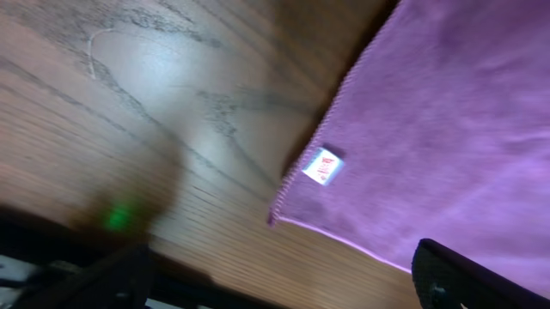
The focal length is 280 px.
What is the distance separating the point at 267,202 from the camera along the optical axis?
21.0 centimetres

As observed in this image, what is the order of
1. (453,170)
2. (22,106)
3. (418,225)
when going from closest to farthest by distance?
(22,106), (453,170), (418,225)

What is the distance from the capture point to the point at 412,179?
197 millimetres

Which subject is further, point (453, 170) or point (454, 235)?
point (454, 235)

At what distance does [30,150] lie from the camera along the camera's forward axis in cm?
18.3

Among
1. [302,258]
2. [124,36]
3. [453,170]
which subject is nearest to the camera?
[124,36]

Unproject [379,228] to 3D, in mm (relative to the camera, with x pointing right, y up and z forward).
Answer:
(81, -58, 221)

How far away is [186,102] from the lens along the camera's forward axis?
16.5 centimetres

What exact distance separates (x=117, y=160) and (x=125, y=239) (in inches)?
3.21

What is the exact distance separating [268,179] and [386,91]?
0.096 m

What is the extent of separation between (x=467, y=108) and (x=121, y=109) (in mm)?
211

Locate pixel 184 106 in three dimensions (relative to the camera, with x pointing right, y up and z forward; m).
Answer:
(-0.056, 0.029, 0.167)

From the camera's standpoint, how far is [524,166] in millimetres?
194

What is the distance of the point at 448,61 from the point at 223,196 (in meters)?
0.166

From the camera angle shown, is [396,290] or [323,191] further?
[396,290]

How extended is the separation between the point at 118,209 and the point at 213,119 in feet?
0.368

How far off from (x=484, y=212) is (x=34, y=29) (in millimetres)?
317

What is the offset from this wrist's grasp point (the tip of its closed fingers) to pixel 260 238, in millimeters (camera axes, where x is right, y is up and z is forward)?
(-13, -35, 136)

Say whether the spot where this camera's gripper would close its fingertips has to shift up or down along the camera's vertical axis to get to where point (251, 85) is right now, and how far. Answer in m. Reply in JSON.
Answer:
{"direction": "up", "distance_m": 0.074}

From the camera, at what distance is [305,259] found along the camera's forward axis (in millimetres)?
248

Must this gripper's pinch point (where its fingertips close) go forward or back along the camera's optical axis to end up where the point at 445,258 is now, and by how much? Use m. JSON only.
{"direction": "back", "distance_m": 0.019}

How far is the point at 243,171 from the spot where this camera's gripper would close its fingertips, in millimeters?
104

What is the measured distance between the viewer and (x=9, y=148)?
18.1 cm

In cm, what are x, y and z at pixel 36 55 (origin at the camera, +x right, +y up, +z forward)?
(-13.1, 5.4, 15.0)

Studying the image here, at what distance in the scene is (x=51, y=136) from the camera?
17.7 centimetres

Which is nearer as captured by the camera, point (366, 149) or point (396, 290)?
point (366, 149)

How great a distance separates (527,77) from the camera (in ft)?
0.524
